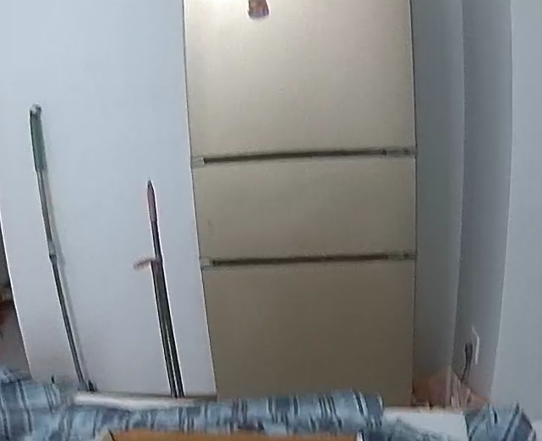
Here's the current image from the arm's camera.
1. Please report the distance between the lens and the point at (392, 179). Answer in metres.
1.17 metres
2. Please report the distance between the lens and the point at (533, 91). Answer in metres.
1.17 metres
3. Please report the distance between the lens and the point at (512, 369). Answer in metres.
1.31 metres
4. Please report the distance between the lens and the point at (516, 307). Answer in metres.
1.28 metres
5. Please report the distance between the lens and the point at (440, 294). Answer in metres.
1.75 metres
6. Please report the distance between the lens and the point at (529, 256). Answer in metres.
1.24 metres
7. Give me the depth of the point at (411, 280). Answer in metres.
1.21 metres
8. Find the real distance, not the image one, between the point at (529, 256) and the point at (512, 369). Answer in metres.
0.33 metres
